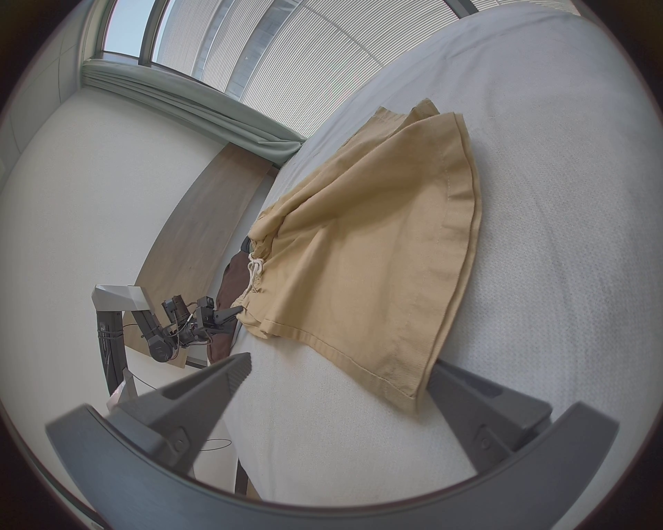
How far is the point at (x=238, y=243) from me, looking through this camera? Roughly 0.995 m
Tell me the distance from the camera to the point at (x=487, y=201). Roughly 0.090 m
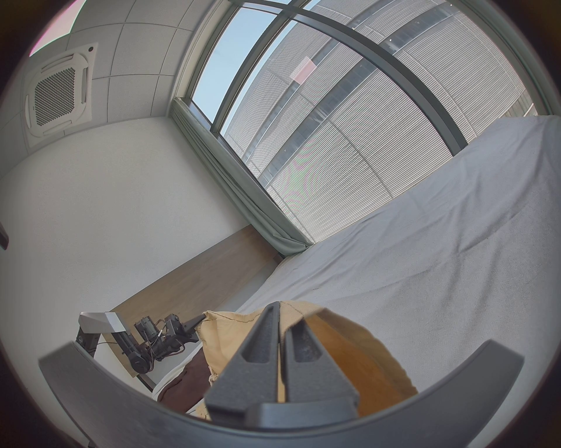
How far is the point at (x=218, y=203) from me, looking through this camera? Roughly 1.371 m
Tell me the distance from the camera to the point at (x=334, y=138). Roughly 0.926 m
